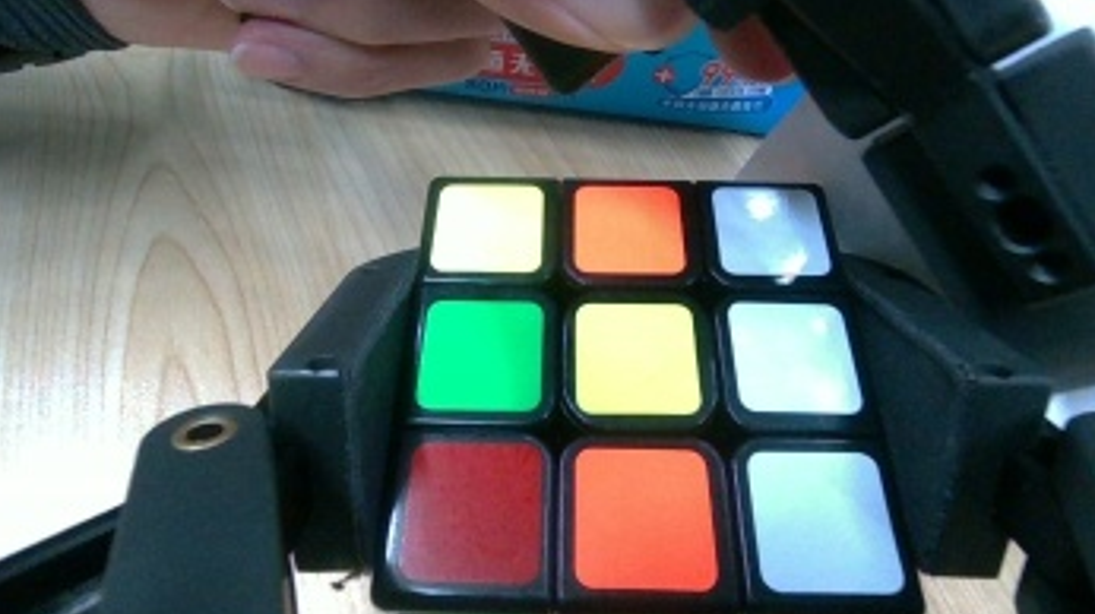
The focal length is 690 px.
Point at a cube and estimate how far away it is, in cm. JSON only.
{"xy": [640, 381], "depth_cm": 7.3}
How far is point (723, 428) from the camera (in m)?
0.07
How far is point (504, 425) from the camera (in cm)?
7.0
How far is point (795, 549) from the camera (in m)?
0.06
